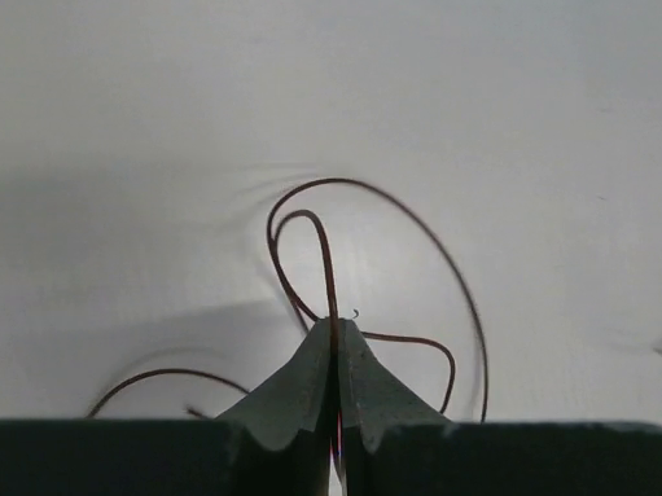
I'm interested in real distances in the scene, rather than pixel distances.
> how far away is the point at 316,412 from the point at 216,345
My estimate is 11.4 cm.
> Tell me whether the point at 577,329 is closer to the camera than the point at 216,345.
No.
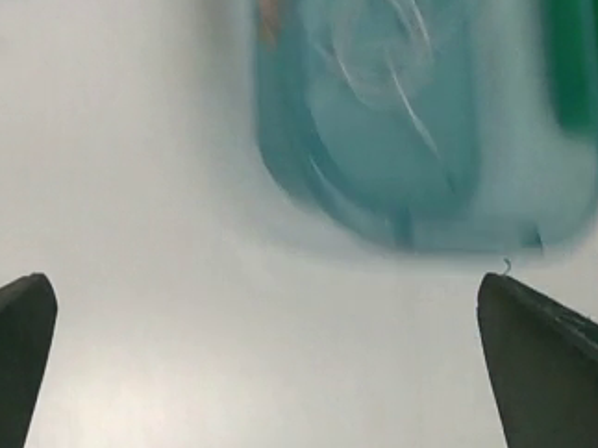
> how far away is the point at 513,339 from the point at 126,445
My estimate is 28.8 cm.
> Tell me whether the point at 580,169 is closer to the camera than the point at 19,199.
No.
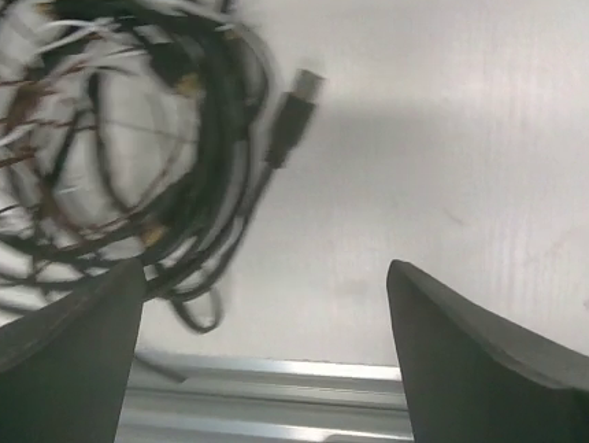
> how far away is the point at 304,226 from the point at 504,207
My estimate is 9.6 cm.
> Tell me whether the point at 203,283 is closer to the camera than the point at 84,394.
No.
